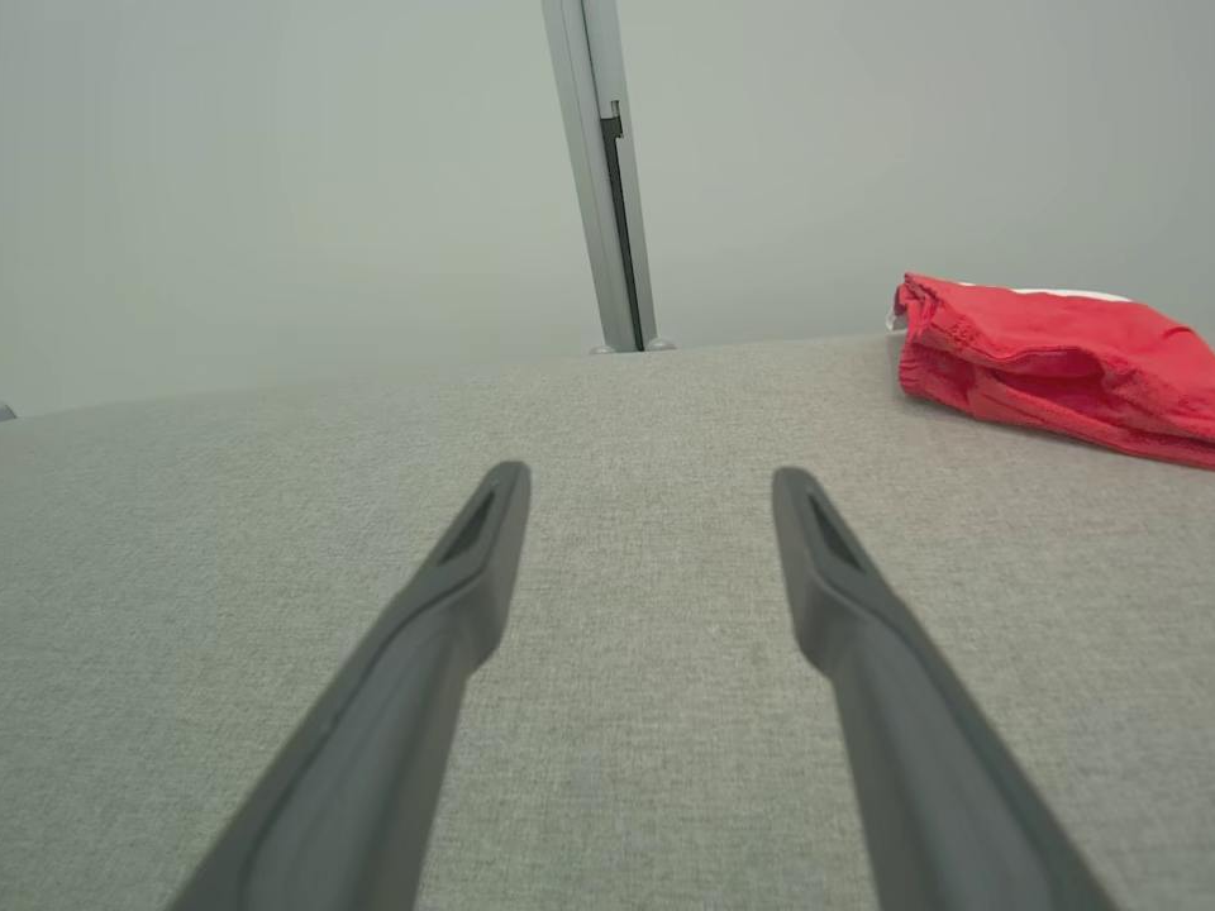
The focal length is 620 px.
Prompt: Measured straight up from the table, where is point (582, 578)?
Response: Its height is 0.0 centimetres.

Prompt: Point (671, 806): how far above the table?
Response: Its height is 0.0 centimetres.

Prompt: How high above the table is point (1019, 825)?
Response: Its height is 11.3 centimetres.

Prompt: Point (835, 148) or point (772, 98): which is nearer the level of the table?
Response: Point (835, 148) is lower.

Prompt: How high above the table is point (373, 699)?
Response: Its height is 12.3 centimetres.

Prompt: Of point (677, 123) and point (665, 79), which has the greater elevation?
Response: It's point (665, 79).

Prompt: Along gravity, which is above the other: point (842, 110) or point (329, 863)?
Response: It's point (329, 863).

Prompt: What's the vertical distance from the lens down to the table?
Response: The camera is at 17.7 centimetres.

